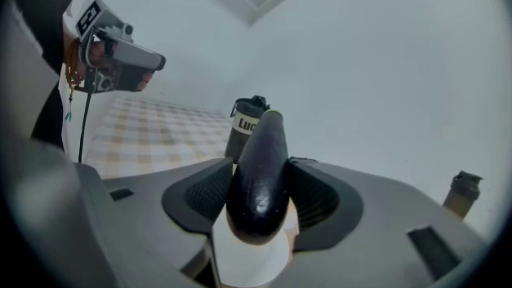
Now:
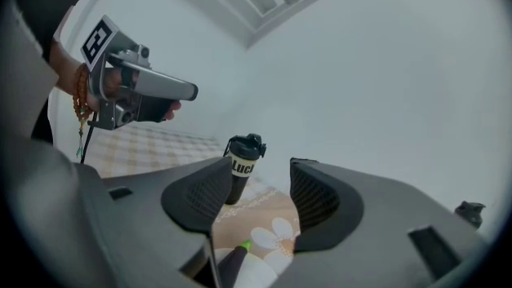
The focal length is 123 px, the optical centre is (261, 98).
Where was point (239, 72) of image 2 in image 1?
[242, 48]
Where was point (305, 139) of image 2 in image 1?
[306, 107]
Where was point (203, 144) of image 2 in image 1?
[210, 116]
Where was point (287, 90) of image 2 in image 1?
[289, 62]
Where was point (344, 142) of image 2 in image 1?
[343, 109]
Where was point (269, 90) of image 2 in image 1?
[271, 63]
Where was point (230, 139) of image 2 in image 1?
[237, 101]
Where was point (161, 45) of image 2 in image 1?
[166, 23]
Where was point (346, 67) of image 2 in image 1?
[346, 40]
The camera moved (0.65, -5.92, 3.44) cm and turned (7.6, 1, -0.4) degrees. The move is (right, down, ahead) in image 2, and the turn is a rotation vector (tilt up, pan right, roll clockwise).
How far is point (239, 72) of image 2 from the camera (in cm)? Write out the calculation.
In image 1: (242, 48)
Lens distortion: small
Without the rotation = (242, 48) rotated by (-7.6, -1, 0.4) degrees = (241, 66)
Disparity in y = 66 − 72 = -6 px, too small to triangulate
Depth by eye ≈ 85.8 cm
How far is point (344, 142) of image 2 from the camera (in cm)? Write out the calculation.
In image 1: (343, 109)
Lens distortion: too large to triangulate
Depth by eye ≈ 38.1 cm
